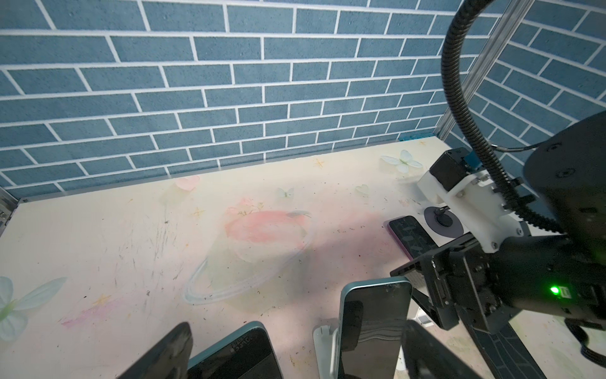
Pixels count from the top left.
- fingertip-to-propped phone @ (373, 327) distance (mm): 156
